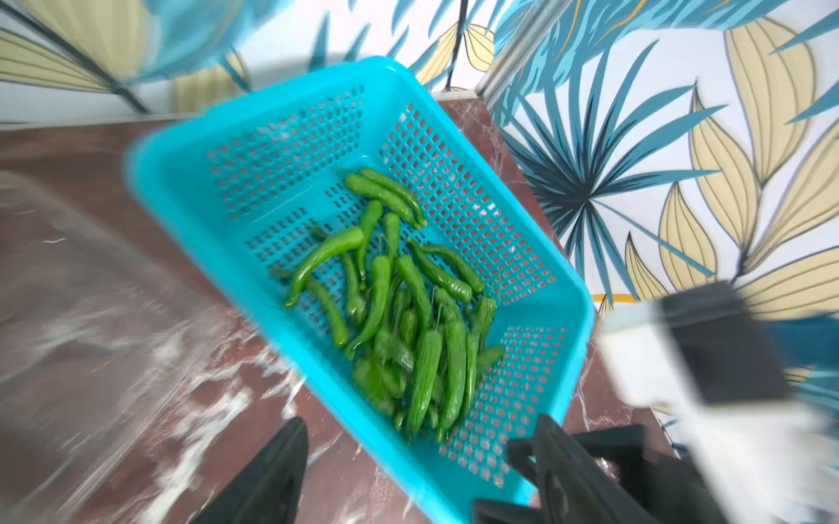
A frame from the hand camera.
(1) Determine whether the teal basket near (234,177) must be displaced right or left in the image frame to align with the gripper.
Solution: Right
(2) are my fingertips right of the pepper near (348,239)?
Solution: Yes
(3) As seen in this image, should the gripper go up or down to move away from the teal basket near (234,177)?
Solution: Down
